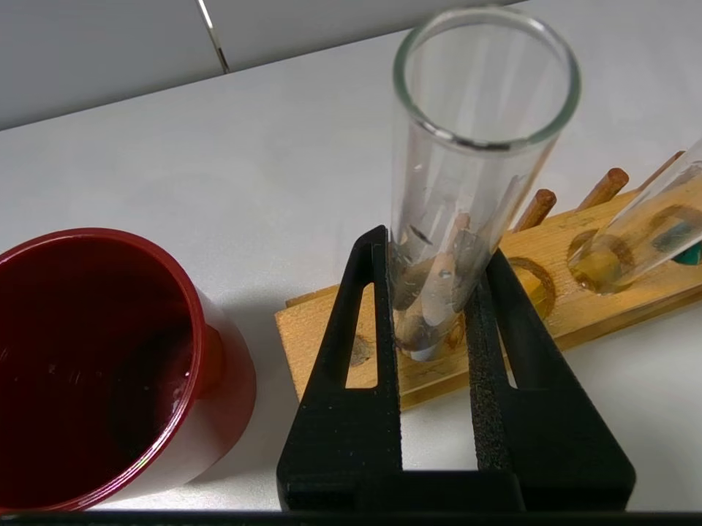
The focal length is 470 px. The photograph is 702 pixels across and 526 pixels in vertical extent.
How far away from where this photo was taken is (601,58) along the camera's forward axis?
0.923 feet

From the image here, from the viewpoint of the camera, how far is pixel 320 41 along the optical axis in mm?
294

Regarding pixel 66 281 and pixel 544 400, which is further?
pixel 66 281

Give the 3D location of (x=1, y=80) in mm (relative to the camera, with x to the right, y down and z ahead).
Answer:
(-187, -98, 264)

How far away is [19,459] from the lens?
0.487ft

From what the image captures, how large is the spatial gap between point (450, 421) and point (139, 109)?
249mm

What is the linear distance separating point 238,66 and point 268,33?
0.097ft

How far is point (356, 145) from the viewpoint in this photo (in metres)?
0.27

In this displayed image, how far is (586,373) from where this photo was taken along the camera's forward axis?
0.21 m

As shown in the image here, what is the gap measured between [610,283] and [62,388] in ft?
0.64

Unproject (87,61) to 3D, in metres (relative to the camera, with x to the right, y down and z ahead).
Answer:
(-0.144, -0.111, 0.265)

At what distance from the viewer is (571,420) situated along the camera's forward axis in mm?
72

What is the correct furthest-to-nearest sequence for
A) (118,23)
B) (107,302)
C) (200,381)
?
1. (118,23)
2. (107,302)
3. (200,381)

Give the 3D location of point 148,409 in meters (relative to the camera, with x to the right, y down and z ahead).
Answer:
(-0.088, 0.064, 0.212)

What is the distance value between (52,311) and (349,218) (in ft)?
0.45

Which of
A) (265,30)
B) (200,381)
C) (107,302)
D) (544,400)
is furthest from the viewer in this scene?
(265,30)

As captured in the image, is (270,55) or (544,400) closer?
(544,400)

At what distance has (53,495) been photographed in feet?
0.47

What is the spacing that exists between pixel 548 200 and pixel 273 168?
154 millimetres

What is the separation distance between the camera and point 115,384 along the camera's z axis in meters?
0.21

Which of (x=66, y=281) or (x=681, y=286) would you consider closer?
(x=681, y=286)

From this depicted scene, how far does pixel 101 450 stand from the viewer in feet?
0.61

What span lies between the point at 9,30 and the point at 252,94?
11.9 cm
